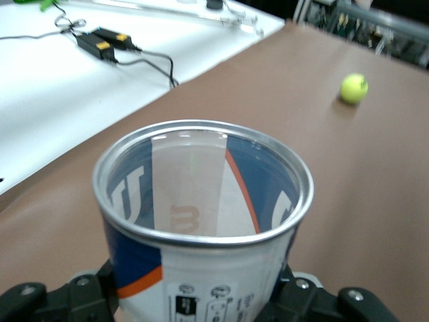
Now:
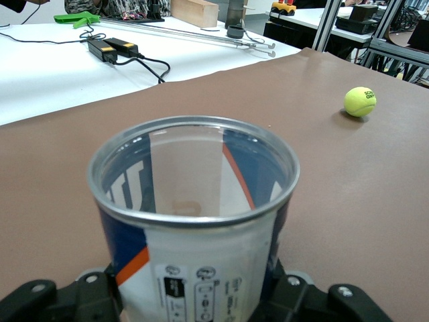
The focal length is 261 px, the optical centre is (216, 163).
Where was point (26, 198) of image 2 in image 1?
hidden
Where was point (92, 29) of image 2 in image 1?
[63, 12]
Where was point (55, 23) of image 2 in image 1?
[16, 5]
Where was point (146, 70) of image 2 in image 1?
[150, 68]
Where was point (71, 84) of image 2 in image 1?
[84, 95]
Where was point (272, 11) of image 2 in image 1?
out of view
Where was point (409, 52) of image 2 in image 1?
[373, 16]
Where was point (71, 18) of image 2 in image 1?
out of view
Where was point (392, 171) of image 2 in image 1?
[389, 155]
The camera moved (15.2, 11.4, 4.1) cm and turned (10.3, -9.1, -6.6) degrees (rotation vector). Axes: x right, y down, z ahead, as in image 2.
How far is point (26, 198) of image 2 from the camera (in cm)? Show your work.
Same point in image 1: hidden, so can't triangulate
Estimated depth ~ 32.8 cm
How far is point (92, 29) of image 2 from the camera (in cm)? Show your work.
Same point in image 1: (63, 12)
Lens distortion: small
With the camera's turn undone = (63, 12) rotated by (-10.3, 9.1, 6.6) degrees = (137, 65)
Disparity in x = 137 - 92 = 45 px
Pixels from centre = 137 - 216 = -79 px
Depth = (focal length * move right - pixels from centre * move ahead) / disparity = (261 * 15.2 - (-79) * 4.1) / 45 = (3967.2 - (-323.9)) / 45 = 4291.1 / 45 = 95.4 cm
